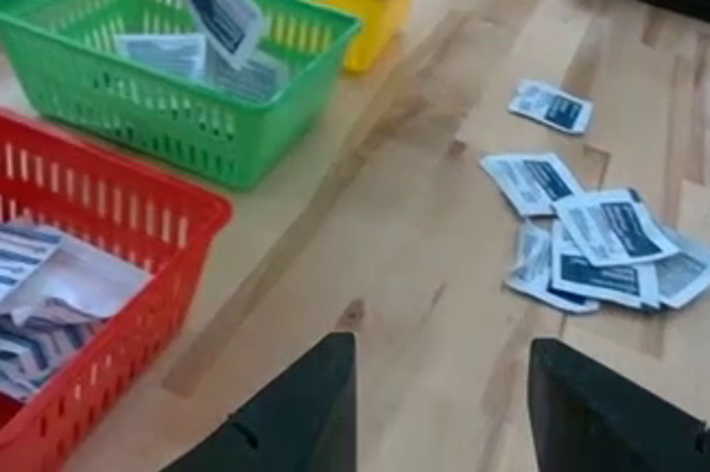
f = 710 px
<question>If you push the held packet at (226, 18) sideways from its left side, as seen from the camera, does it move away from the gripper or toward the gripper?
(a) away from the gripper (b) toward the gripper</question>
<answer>b</answer>
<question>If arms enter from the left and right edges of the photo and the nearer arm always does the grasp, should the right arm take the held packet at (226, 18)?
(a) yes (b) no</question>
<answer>b</answer>
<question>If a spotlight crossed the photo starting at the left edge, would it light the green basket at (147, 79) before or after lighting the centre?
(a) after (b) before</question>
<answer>b</answer>
